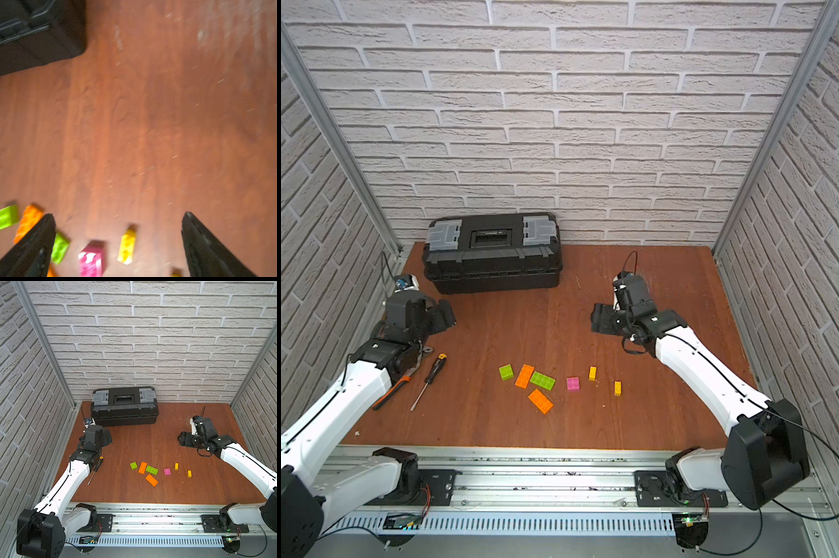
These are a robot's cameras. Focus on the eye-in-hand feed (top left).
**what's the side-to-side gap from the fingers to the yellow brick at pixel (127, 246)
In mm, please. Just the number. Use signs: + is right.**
10

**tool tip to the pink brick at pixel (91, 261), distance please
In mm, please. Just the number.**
191

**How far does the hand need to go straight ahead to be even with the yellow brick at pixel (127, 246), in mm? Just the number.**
75

